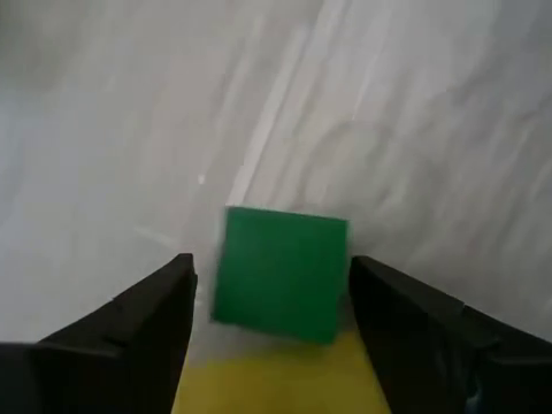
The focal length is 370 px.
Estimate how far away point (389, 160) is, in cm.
11.7
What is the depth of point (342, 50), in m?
0.12
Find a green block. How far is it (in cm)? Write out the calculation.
Position in the image: (283, 269)
Opposite edges: (220, 264), (345, 283)
Apparent span = sqrt((345 - 220)^2 + (283 - 264)^2) = 126 px
Actual span ≈ 3.0 cm
Depth = focal length * actual span / apparent span = 370 * 3.0 / 126 = 8.8 cm
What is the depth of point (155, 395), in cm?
7.4
